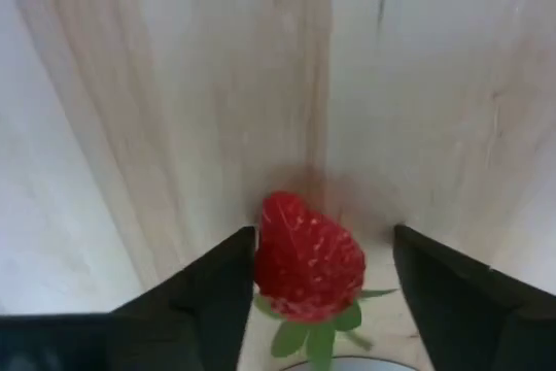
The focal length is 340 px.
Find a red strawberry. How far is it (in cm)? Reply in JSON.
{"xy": [309, 254], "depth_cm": 8.9}
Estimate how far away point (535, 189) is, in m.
0.091
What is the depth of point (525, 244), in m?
0.102
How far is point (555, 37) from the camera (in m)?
0.071
